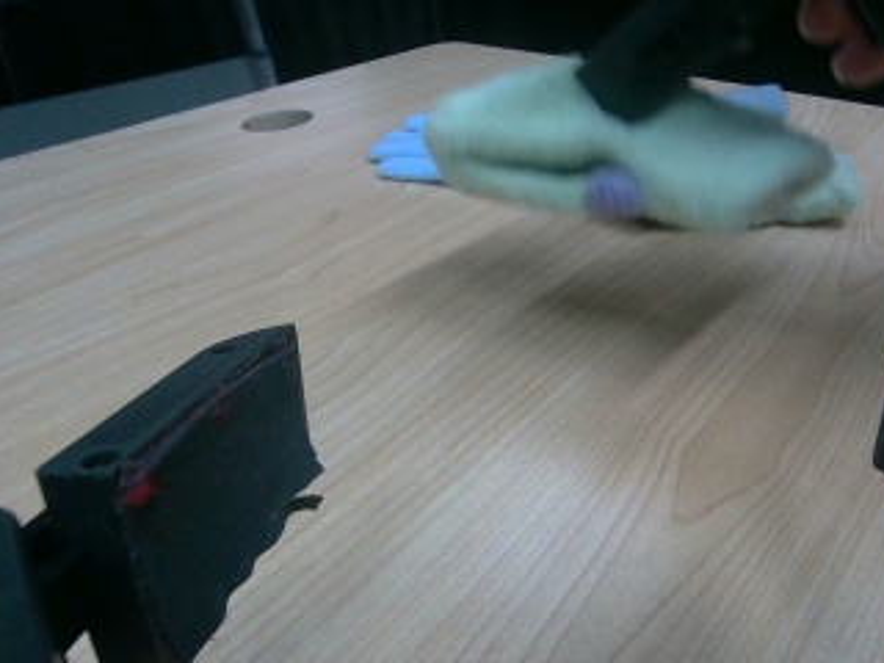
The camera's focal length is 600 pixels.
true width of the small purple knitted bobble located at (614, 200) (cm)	1.6
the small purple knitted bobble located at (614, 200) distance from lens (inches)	6.7
